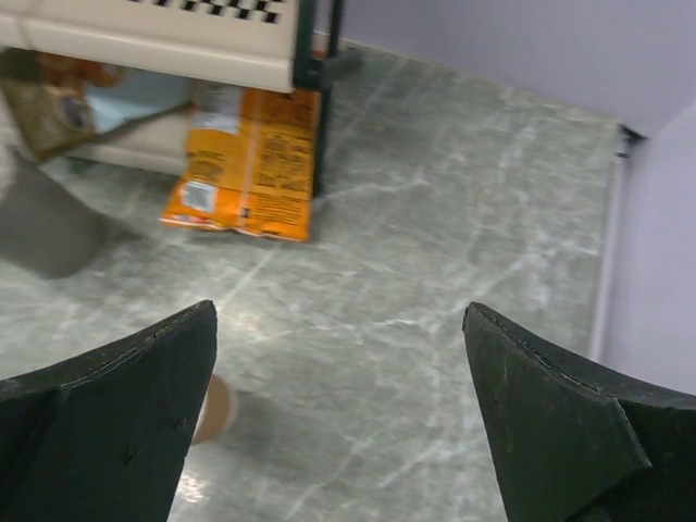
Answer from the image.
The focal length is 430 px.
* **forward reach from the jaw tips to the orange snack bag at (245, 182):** 30.9 cm
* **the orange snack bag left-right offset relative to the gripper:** Left: 12.7 cm
